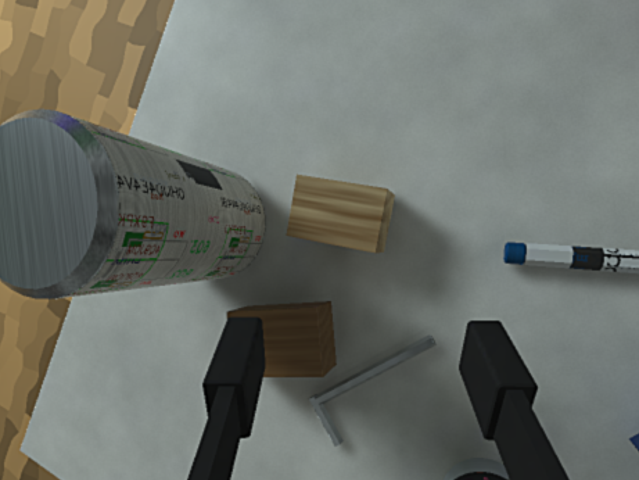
Q1. Which is farther away in this picture, the surface at [72, 39] or the surface at [542, 423]?
A1. The surface at [72, 39].

Q2. How far off is the hex key at [361, 379] from whoever took this picture?
A2. 9.2 inches.

Q3. In terms of distance to the camera, which is greater: the block at [340, 212] or the can at [103, 210]?
A3. The block.

Q4. Estimate depth: the pencil at [609, 260].
A4. 7.7 inches.

Q5. How much distance separates the camera from the surface at [517, 237]?
A5. 8.5 inches.

Q6. Estimate depth: the surface at [83, 285].
A6. 6.0 inches.

Q7. How far does the surface at [147, 257] lie from the point of view of this shot?
A7. 6.6 inches.

